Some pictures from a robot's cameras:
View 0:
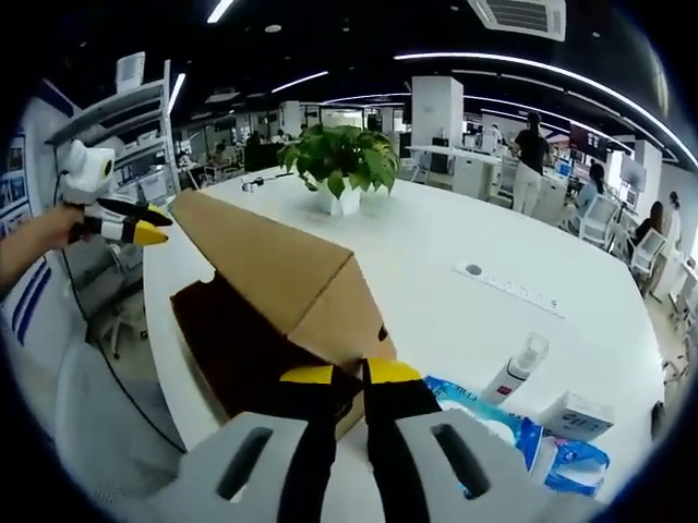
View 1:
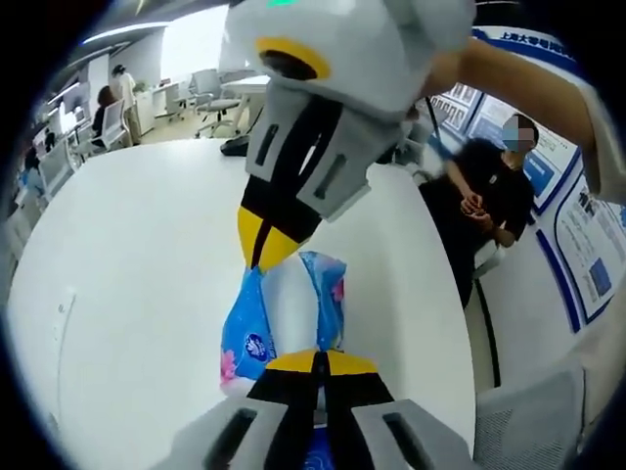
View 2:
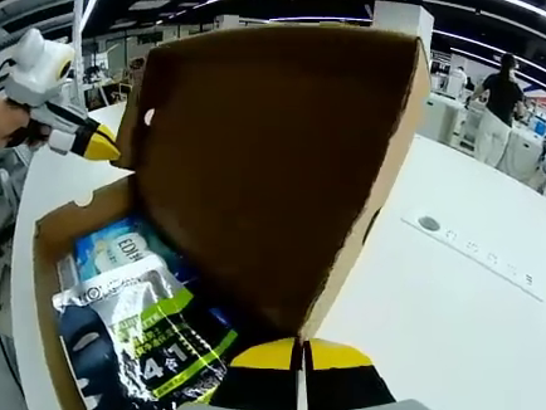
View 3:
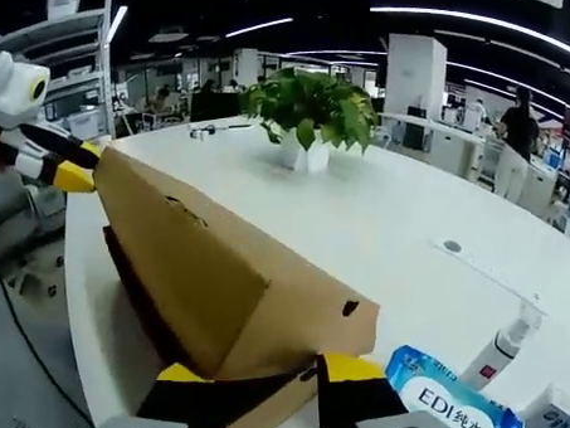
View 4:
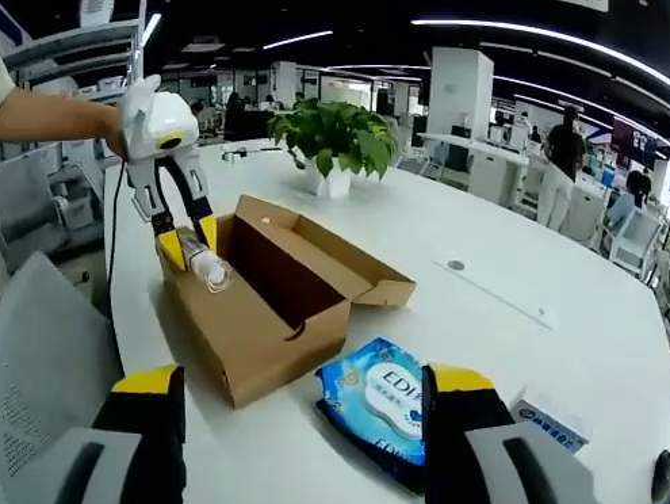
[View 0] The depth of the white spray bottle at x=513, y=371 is 16.8 centimetres.
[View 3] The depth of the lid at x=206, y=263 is 8.7 centimetres.
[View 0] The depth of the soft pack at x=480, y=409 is 18.1 centimetres.
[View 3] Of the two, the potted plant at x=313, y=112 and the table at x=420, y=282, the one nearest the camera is the table.
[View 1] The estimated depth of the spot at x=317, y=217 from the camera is 11.5 centimetres.
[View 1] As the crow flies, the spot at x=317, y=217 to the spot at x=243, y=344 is 9.8 centimetres.
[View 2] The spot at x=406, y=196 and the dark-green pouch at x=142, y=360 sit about 48.3 centimetres from each other.
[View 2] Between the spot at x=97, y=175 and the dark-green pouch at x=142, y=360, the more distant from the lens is the spot at x=97, y=175.
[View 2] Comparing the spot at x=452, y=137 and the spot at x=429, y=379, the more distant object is the spot at x=452, y=137.
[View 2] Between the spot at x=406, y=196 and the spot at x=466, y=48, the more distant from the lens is the spot at x=466, y=48.
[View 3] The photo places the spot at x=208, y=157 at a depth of 86.2 centimetres.
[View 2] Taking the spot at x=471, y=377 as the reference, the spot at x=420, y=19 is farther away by 354.2 centimetres.
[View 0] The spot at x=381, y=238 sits 59.4 centimetres from the camera.
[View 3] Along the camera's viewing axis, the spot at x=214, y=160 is 83.2 centimetres out.
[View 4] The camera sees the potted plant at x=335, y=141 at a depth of 72.7 centimetres.
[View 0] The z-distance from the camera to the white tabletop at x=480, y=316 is 34.3 centimetres.
